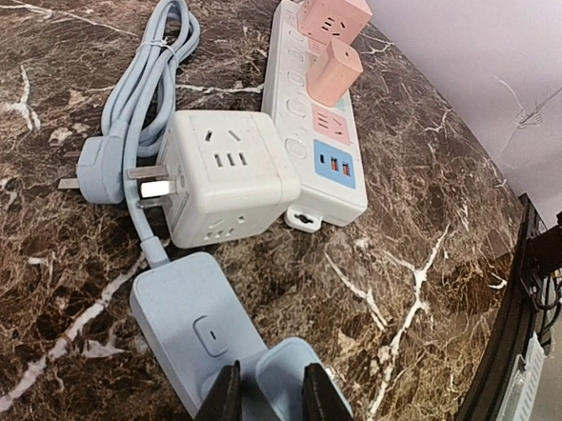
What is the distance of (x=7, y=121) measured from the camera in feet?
0.498

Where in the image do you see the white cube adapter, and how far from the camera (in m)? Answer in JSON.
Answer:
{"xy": [224, 176], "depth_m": 0.142}

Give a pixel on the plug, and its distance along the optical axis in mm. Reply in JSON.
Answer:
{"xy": [100, 171], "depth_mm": 142}

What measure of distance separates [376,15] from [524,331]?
68.5cm

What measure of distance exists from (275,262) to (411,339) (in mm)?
122

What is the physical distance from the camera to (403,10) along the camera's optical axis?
0.591 metres

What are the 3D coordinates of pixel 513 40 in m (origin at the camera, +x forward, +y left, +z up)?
(0.461, -0.453, 0.323)

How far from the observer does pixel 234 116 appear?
0.528ft

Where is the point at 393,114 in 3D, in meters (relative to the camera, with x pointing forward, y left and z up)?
(0.385, -0.143, 0.120)

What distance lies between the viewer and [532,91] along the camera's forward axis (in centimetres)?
47.6

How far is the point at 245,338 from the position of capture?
140 millimetres

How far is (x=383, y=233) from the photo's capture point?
26.2 cm

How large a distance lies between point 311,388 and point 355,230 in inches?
7.10

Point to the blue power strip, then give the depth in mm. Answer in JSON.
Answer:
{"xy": [186, 324], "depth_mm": 130}

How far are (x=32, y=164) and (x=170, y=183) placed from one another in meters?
0.092

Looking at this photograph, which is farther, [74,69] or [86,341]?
[74,69]

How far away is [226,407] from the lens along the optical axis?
68mm

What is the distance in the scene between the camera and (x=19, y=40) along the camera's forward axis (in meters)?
0.180

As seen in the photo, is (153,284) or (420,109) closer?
(153,284)

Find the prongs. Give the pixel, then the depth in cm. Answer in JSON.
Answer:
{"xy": [67, 182], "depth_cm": 15.2}

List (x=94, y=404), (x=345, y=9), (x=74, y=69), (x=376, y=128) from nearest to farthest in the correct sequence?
1. (x=94, y=404)
2. (x=74, y=69)
3. (x=345, y=9)
4. (x=376, y=128)
